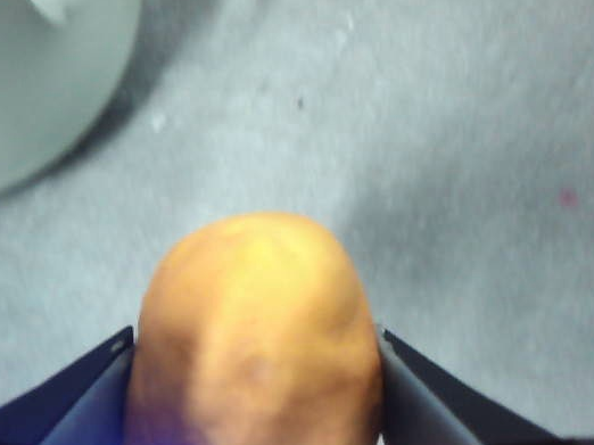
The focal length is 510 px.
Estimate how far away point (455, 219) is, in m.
0.293
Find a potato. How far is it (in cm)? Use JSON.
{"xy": [249, 356], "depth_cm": 9.2}
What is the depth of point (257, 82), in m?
0.314
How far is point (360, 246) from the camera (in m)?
0.295
